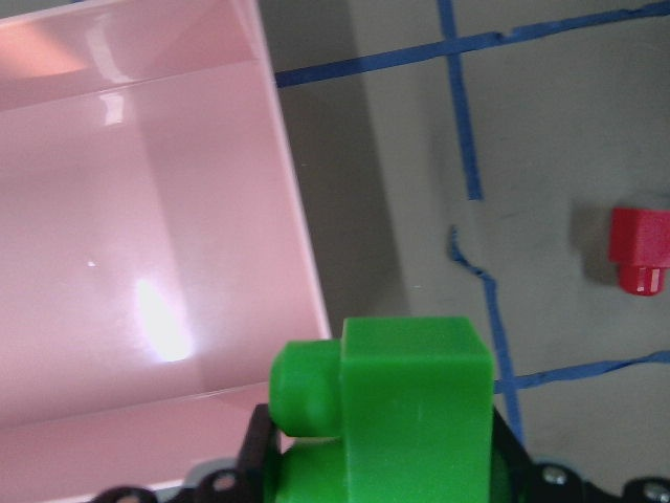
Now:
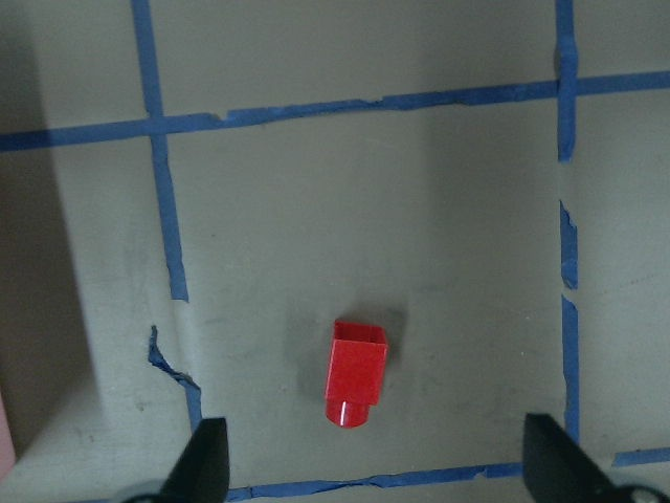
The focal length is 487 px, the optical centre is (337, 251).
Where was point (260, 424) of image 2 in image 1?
[548, 308]
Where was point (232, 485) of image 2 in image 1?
[528, 371]
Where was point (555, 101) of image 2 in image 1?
out of view
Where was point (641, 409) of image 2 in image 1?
out of view
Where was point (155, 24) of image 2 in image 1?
out of view
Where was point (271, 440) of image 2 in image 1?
[559, 322]
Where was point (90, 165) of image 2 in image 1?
[396, 85]
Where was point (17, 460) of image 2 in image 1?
hidden
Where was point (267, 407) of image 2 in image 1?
[554, 290]
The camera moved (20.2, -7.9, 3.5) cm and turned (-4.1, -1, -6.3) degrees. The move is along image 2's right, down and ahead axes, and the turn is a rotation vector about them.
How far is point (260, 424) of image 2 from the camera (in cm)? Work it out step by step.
Same point in image 1: (548, 308)
Lens distortion: small
Corrected for the turn = (548, 308) rotated by (4.1, 1, 6.3) degrees = (551, 296)
Parallax in x = 551 - 260 = 291 px
Pixels from centre = 551 - 337 = 214 px
Depth = (focal length · move right - pixels from centre · move ahead) / parallax = (487 · 20.2 - 214 · 3.5) / 291 = (9837.4 - 749) / 291 = 9088.4 / 291 = 31.2 cm
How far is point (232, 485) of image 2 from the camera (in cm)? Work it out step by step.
Same point in image 1: (528, 371)
Lens distortion: small
Corrected for the turn = (528, 371) rotated by (4.1, 1, 6.3) degrees = (522, 356)
Parallax in x = 522 - 232 = 290 px
Pixels from centre = 522 - 337 = 185 px
Depth = (focal length · move right - pixels from centre · move ahead) / parallax = (487 · 20.2 - 185 · 3.5) / 290 = (9837.4 - 647.5) / 290 = 9189.9 / 290 = 31.7 cm
